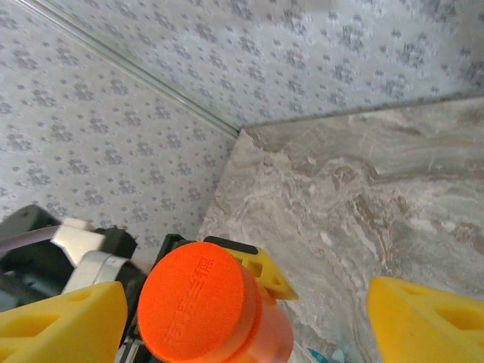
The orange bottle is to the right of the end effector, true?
No
